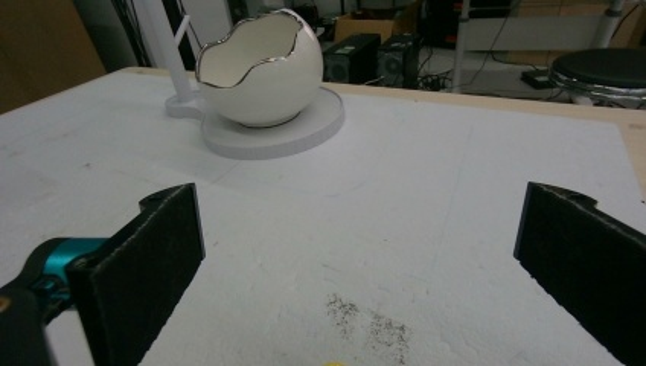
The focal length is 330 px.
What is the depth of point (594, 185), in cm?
25.2
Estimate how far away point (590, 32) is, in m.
1.54
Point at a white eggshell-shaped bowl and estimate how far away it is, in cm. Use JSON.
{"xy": [259, 70], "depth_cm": 29.3}
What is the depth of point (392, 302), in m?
0.19
